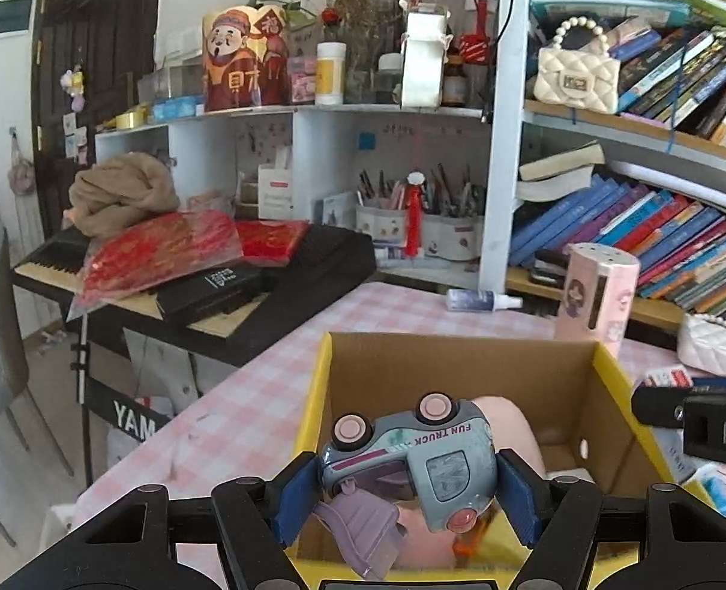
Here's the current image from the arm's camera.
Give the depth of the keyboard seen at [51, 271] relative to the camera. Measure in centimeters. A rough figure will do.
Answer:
Approximately 86 centimetres.
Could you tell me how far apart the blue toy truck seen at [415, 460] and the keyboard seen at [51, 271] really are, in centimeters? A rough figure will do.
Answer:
It comes to 106 centimetres.
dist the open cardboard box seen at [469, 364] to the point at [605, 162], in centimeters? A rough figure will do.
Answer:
That's roughly 51 centimetres.
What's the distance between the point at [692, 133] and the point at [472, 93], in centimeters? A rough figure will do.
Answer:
Just about 37 centimetres.
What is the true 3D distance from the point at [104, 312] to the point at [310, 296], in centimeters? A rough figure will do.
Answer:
It's about 38 centimetres.
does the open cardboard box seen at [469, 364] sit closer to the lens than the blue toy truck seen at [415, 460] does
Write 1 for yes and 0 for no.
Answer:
0
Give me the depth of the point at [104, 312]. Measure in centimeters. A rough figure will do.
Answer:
About 70 centimetres from the camera.
